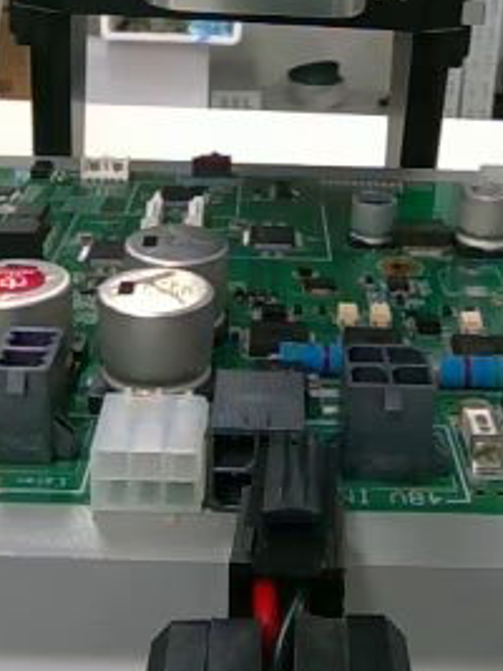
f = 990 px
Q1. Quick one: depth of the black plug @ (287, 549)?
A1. approximately 121 mm

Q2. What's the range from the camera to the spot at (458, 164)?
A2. approximately 748 mm

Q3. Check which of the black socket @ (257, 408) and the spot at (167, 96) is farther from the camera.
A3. the spot at (167, 96)

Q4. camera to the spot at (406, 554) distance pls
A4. approximately 126 mm

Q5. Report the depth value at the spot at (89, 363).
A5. approximately 172 mm

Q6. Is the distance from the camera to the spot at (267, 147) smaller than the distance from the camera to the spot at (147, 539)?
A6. no

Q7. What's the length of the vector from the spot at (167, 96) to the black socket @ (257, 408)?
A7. approximately 2785 mm

